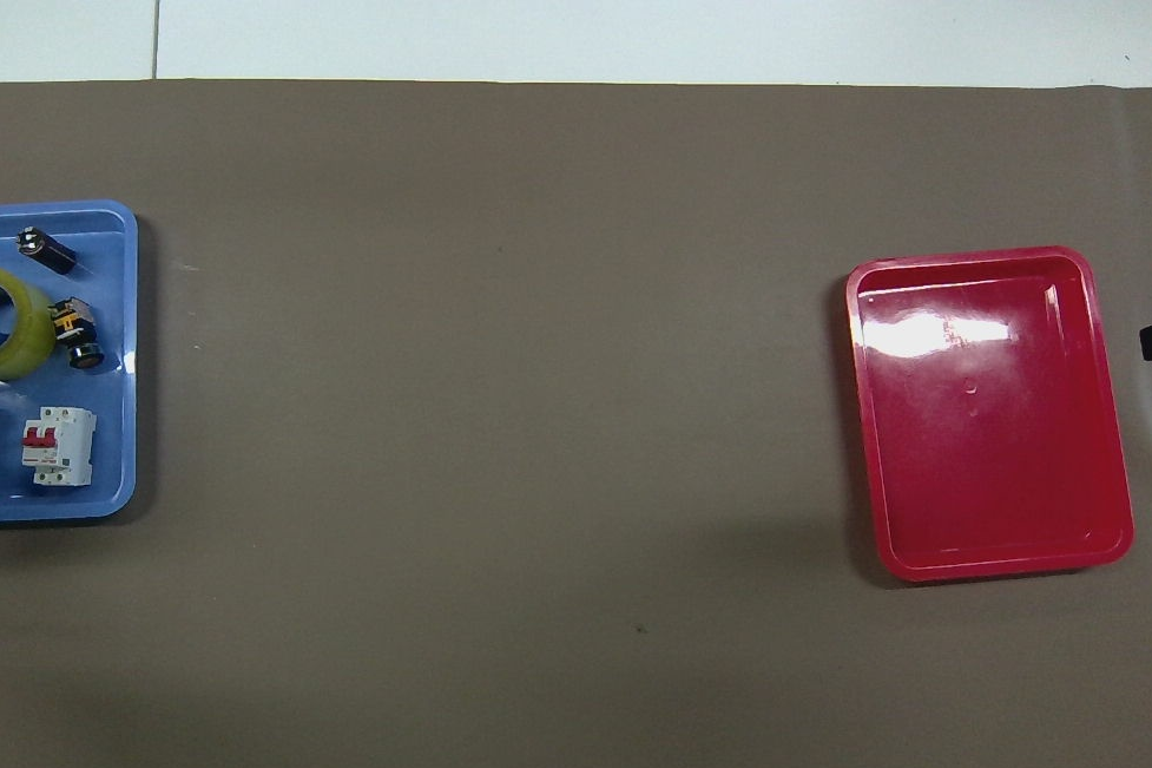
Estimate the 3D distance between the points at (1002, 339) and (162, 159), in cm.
92.8
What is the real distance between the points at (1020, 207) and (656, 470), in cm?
49.6
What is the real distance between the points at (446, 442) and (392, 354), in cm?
11.2
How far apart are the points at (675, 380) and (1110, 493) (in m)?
0.452
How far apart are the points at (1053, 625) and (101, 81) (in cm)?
117.9
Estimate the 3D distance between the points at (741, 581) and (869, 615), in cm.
13.7
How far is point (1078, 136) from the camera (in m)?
0.885
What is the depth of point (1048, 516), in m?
0.843
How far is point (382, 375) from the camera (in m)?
0.863
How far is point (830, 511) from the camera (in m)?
0.844
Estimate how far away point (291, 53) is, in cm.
90.7
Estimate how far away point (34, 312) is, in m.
0.829
